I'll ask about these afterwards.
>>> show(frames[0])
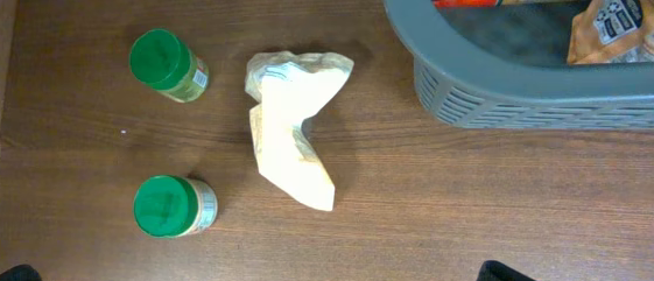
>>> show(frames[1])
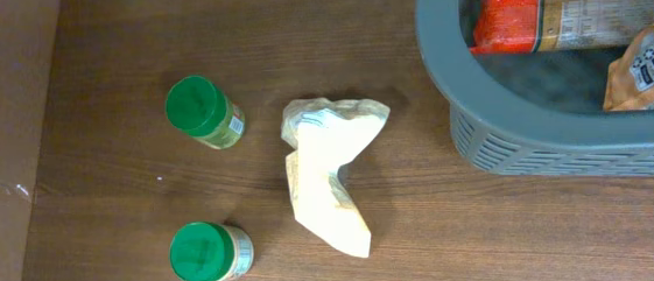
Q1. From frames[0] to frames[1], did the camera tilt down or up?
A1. up

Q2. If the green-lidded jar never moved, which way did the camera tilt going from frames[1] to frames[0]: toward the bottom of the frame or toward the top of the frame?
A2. toward the bottom of the frame

